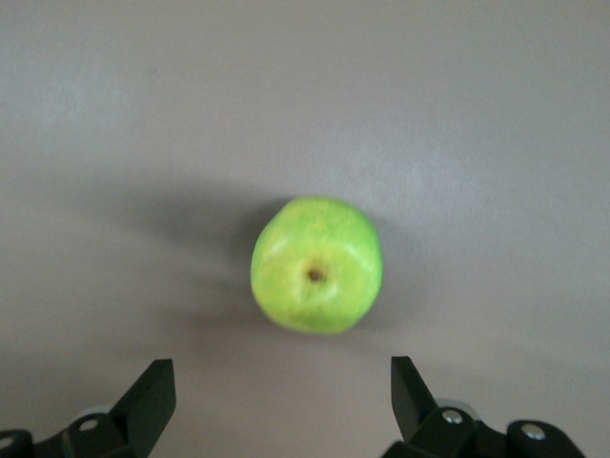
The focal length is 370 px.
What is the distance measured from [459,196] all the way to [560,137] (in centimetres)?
7.5

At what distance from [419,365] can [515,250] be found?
104 millimetres

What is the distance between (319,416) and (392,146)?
20.0 cm

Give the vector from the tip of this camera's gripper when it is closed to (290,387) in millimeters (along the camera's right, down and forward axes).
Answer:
(-2, 55, 105)

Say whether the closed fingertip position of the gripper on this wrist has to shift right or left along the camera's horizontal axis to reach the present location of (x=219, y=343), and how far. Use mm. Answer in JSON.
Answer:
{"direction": "left", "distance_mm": 53}

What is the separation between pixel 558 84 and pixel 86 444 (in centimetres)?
30.4

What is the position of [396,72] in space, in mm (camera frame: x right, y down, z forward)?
(59, -104, 243)

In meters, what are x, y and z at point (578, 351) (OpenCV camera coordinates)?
(0.189, 0.085, 0.255)

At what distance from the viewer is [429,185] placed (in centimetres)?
24.9

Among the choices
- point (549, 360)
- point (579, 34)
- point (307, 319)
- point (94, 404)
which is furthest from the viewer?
point (94, 404)

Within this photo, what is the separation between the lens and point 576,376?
0.257m

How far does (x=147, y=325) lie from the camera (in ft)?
0.887

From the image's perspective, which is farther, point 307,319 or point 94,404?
point 94,404

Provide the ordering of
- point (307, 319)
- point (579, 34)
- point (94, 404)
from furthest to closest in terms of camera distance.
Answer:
point (94, 404) > point (579, 34) > point (307, 319)

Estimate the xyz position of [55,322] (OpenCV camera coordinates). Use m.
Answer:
(-0.188, 0.069, 0.274)

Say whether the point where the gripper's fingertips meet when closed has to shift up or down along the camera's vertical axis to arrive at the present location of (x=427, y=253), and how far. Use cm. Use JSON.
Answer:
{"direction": "up", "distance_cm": 4.4}

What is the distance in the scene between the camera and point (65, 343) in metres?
0.275

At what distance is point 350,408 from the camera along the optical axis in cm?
26.8

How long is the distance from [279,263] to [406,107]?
137 millimetres

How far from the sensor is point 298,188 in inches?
10.01

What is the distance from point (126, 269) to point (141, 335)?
50mm

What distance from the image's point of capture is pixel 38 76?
25.6cm

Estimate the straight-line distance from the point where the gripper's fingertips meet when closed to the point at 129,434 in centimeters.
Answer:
6.8

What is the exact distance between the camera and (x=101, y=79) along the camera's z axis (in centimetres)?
25.4

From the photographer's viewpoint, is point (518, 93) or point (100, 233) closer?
point (518, 93)

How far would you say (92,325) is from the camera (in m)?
0.272
